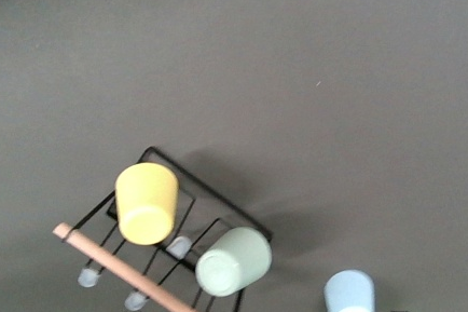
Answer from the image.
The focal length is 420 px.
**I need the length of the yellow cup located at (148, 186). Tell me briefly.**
Probably 0.098 metres.

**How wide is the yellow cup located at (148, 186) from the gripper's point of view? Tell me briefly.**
Roughly 0.067 metres.

